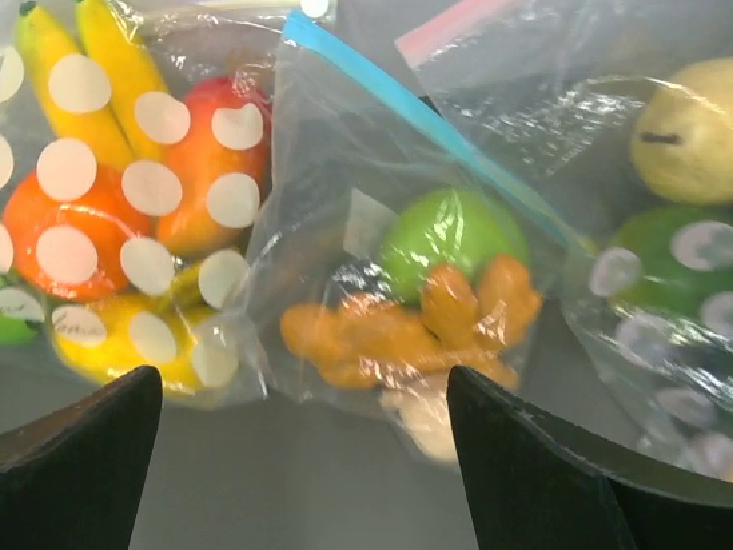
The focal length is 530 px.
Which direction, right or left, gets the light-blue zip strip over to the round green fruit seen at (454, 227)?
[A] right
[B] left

[A] right

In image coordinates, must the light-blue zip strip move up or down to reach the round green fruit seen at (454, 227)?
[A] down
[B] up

[A] down

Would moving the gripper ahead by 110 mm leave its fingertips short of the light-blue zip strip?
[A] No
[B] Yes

[B] Yes

